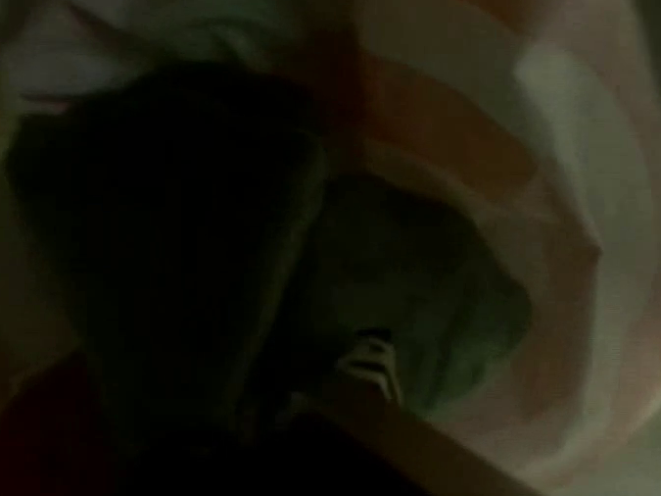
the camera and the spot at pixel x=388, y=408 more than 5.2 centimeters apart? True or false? true
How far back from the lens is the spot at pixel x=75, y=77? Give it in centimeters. Roughly 18.0 centimeters.
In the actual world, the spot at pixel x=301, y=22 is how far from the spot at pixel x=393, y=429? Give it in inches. Straight line: 4.1 inches.
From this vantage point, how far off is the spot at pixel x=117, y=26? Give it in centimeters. Around 17.6 centimeters.
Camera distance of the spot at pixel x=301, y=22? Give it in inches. Depth: 6.8 inches.
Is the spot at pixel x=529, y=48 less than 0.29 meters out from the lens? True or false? true
